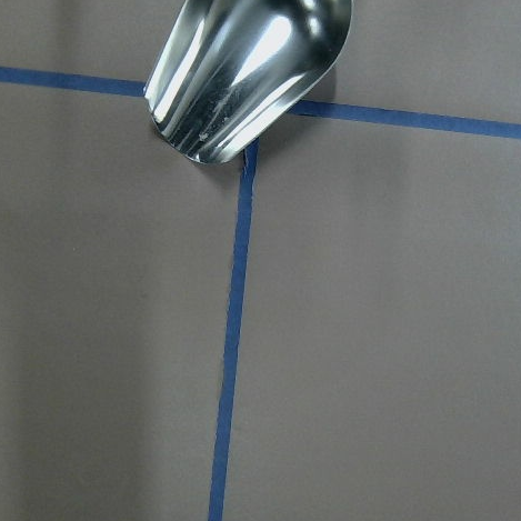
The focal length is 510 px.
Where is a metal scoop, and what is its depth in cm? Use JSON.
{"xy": [241, 58], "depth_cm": 32.8}
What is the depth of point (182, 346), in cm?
35.6
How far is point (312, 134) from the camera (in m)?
0.353
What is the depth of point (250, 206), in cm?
35.4
